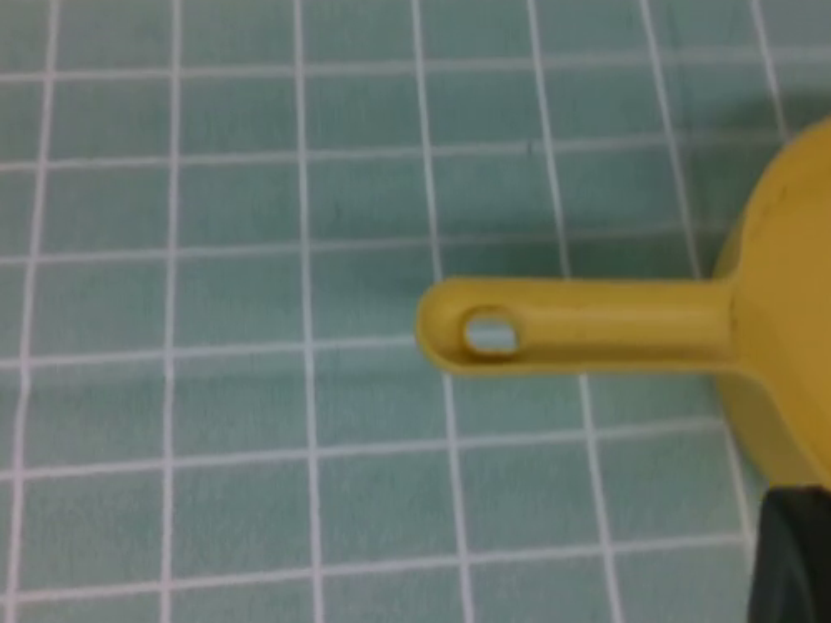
Measure the width of the handle from the image. Measure in mm. Leave out the unit.
28

